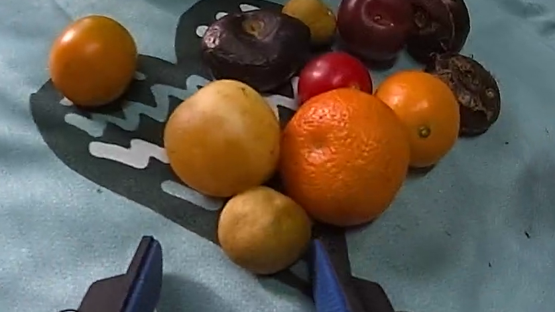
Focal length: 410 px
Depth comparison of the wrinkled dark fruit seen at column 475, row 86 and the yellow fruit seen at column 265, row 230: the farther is the wrinkled dark fruit.
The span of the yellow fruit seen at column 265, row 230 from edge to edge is 0.028 m.
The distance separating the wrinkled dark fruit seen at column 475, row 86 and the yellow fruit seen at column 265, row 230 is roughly 0.124 m.
